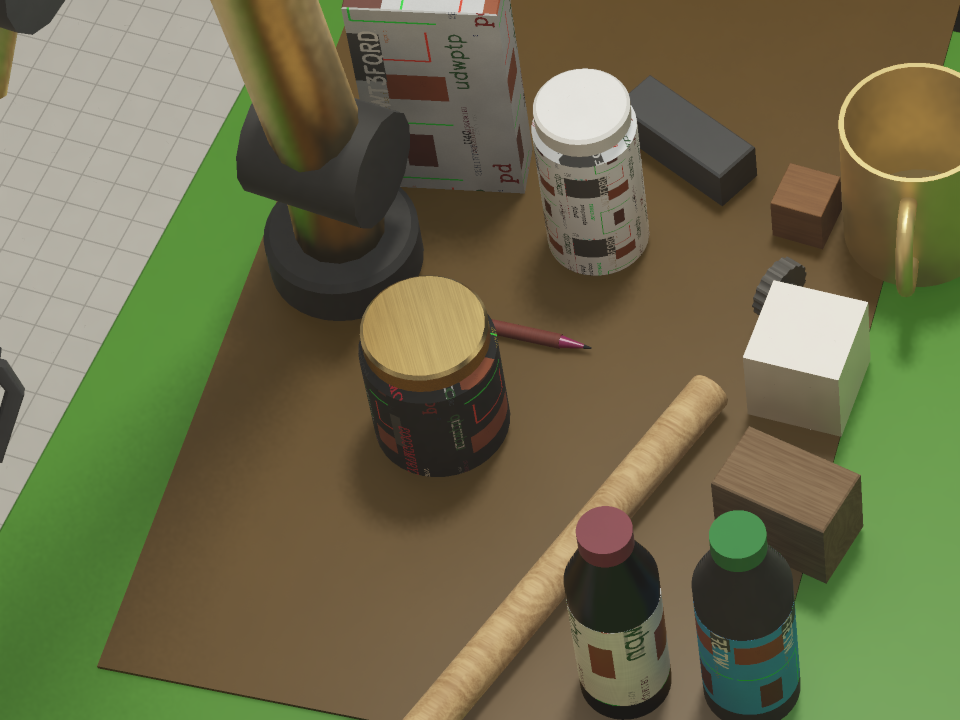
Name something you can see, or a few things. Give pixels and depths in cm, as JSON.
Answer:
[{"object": "cube", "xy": [806, 206], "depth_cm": 234.1}]

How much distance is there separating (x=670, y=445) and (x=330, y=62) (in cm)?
29.2

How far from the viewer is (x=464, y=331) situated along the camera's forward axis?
2229mm

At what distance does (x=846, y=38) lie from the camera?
2453 mm

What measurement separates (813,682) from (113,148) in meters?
1.49

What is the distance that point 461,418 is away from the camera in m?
2.25

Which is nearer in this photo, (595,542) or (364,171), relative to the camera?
(595,542)

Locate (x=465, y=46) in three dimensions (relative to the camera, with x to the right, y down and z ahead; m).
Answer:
(-0.008, -0.181, 2.301)

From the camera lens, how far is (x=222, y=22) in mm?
2156

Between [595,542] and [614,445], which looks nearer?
[595,542]

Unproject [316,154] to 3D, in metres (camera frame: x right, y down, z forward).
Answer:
(-0.093, -0.117, 2.257)

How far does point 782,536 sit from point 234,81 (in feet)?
4.78

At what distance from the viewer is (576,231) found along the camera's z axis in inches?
91.64

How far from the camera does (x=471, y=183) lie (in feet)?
7.90

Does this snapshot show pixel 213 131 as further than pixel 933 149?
Yes

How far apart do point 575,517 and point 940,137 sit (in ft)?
1.08

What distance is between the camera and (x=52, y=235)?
11.448 feet

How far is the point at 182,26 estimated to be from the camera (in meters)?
3.61
